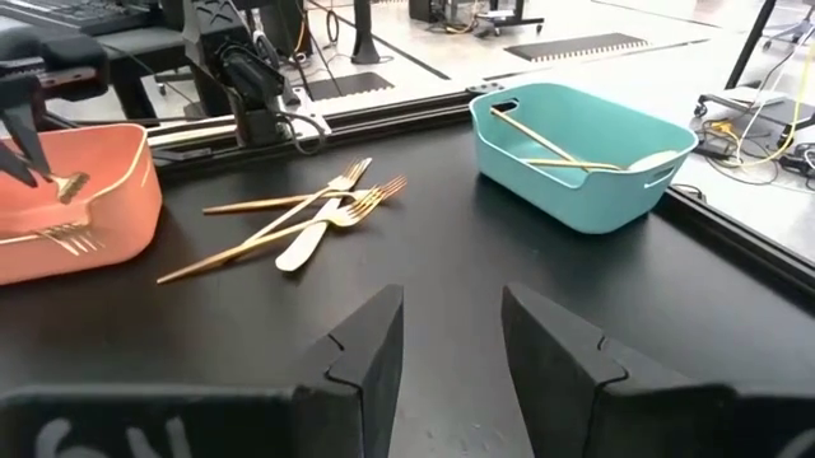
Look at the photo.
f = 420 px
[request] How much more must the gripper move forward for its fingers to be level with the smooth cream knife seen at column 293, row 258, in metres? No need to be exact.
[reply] 0.24 m.
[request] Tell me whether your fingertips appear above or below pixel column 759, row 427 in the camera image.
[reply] Above.
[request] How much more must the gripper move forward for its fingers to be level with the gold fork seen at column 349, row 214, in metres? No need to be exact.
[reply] 0.30 m.
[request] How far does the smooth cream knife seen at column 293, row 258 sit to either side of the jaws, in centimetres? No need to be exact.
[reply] Left: 12 cm.
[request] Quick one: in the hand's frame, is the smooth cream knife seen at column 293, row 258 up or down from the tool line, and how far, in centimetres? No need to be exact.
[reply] Down: 10 cm.
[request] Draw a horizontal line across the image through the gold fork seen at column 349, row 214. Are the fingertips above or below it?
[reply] Below.
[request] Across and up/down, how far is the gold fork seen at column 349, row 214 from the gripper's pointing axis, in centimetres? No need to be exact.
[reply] Left: 8 cm, down: 8 cm.
